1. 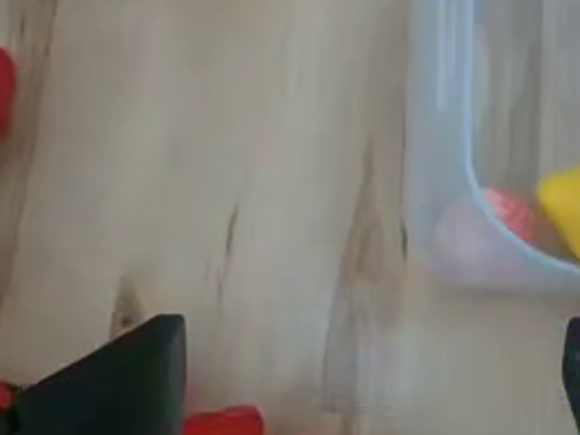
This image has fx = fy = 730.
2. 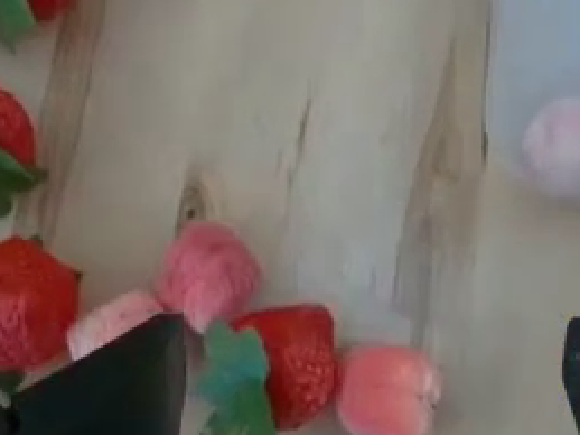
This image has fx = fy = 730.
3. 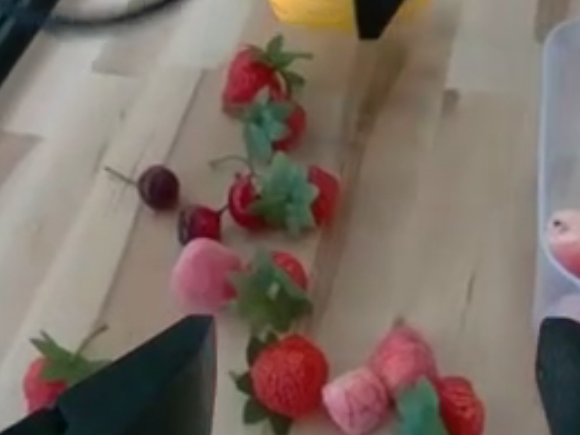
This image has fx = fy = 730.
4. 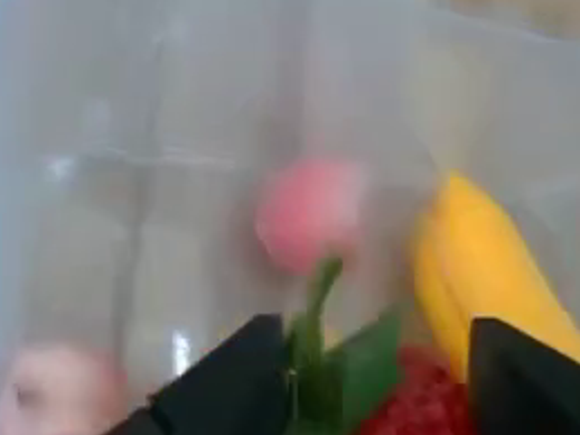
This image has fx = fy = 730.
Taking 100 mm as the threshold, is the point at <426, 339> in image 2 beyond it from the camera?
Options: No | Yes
Yes
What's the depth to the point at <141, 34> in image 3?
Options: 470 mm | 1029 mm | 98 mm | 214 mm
470 mm
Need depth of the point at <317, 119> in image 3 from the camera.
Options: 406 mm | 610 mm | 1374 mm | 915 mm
406 mm
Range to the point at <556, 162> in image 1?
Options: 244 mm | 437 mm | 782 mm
244 mm
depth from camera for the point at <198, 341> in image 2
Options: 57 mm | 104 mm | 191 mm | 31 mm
191 mm
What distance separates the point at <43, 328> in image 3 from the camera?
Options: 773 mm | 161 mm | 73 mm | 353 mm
353 mm
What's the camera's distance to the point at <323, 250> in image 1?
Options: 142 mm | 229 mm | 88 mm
229 mm
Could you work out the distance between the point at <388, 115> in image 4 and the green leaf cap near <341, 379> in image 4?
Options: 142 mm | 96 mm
142 mm
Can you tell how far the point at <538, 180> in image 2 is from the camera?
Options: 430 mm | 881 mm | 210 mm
210 mm
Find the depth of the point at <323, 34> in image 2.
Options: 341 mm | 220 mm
220 mm
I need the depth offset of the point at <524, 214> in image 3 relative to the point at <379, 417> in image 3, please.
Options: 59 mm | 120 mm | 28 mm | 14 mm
59 mm
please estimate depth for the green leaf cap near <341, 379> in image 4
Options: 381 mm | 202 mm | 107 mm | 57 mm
107 mm
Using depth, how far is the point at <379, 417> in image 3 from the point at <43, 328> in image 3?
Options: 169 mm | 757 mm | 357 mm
169 mm
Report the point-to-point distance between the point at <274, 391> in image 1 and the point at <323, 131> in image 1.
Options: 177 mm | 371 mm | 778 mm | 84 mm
84 mm
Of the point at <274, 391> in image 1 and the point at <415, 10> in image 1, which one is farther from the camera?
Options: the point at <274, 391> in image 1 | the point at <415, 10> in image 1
the point at <415, 10> in image 1
